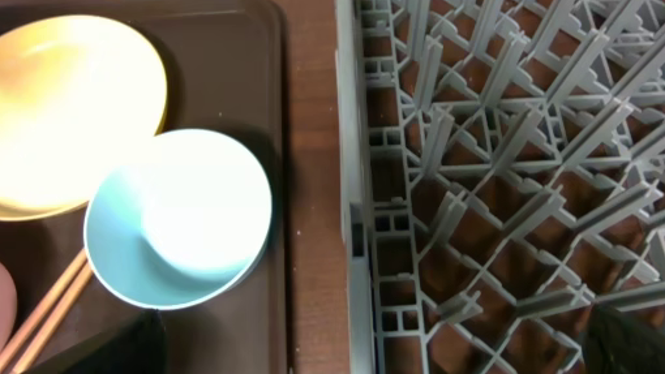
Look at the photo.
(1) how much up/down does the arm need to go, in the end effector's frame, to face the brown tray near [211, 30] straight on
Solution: up: 4.4 centimetres
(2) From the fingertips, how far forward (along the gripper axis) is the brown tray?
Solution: about 33.1 centimetres
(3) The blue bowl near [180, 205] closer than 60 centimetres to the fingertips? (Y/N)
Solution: Y
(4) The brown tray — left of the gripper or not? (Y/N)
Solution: Y
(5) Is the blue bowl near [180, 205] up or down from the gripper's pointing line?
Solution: down
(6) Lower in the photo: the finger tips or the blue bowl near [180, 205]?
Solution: the finger tips
